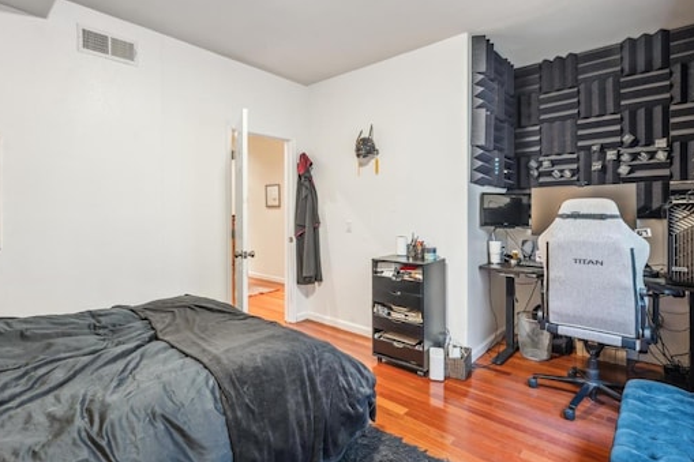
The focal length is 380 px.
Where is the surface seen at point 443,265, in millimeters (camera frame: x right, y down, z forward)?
(814, 278, 3284)

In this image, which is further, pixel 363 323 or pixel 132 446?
pixel 363 323

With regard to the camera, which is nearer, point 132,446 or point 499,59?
point 132,446

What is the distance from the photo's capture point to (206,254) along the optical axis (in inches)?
131

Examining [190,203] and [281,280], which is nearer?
[190,203]

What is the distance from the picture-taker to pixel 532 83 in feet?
12.1

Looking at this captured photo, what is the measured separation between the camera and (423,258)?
3.22 m

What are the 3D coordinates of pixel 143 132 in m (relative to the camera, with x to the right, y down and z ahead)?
(-1.60, -0.78, 2.88)

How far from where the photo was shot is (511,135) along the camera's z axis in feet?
12.2

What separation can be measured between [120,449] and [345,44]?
314 cm

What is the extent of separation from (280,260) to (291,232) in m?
2.31

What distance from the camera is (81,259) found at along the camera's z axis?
8.50 ft

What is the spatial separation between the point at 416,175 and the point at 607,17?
70.4 inches

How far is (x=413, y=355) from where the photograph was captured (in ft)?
10.1

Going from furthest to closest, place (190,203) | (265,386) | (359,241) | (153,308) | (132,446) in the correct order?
(359,241) > (190,203) > (153,308) > (265,386) > (132,446)

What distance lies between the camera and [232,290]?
138 inches

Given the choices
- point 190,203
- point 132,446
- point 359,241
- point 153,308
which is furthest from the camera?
point 359,241

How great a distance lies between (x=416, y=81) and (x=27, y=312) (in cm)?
342

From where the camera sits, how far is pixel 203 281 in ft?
10.9

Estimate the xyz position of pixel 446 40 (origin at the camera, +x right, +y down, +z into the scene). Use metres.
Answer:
(0.84, -1.62, 3.15)

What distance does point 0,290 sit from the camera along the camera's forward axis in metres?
2.27

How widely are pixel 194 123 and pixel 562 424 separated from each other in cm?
346

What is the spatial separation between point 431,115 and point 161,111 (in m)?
2.28
